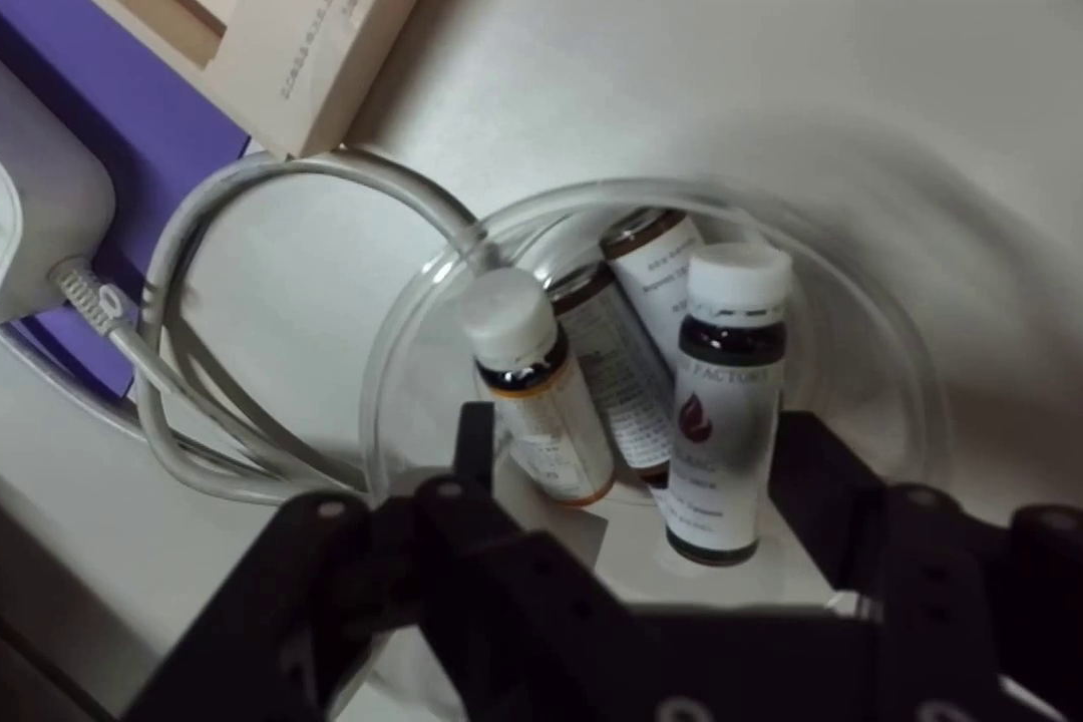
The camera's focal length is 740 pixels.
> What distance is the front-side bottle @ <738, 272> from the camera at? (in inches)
About 6.3 inches.
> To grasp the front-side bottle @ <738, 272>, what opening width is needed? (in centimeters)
Close to 2.4 centimeters.
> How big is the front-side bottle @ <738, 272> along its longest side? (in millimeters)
Around 83 millimeters long.
